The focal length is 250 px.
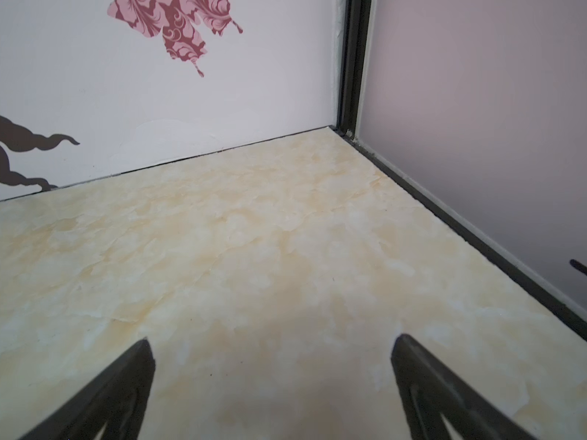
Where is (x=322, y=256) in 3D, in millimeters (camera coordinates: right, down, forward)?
(27, 34, 250)

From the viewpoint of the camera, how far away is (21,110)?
0.332 metres

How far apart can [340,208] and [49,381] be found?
0.298 metres

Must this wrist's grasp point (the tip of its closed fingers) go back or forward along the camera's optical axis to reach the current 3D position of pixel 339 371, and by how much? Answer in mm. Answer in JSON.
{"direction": "forward", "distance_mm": 83}

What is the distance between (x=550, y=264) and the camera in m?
0.268

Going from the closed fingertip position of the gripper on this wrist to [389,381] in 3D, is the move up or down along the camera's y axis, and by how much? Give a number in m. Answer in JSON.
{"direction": "down", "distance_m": 0.054}

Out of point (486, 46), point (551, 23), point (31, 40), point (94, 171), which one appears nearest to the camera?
point (551, 23)

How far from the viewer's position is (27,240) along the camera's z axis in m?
0.279

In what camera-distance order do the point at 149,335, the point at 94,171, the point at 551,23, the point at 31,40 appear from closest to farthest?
the point at 149,335 → the point at 551,23 → the point at 31,40 → the point at 94,171

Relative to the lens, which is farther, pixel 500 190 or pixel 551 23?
pixel 500 190

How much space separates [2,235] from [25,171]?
0.143 m

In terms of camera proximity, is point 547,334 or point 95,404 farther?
point 547,334

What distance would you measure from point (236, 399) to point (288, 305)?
73mm

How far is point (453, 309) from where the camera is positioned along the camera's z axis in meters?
0.210

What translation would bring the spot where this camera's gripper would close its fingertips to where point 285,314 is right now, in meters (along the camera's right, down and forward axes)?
(0.002, 0.027, 0.113)

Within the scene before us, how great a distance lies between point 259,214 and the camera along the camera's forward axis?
299 millimetres

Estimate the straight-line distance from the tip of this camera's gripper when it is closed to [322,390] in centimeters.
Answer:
10.0

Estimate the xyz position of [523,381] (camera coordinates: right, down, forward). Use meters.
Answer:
(0.145, 0.096, 0.175)

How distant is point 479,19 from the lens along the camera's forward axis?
0.891 feet

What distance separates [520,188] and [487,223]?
52mm

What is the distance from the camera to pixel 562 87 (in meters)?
0.228

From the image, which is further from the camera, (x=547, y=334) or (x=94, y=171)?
(x=94, y=171)

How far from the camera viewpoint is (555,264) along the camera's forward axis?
0.264 meters

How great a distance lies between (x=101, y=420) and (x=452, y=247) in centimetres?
27.9

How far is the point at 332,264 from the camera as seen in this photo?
0.243 meters

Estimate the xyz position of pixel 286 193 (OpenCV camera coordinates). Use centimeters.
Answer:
(-1.2, -3.4, 32.8)

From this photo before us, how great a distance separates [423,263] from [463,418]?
7.47 inches
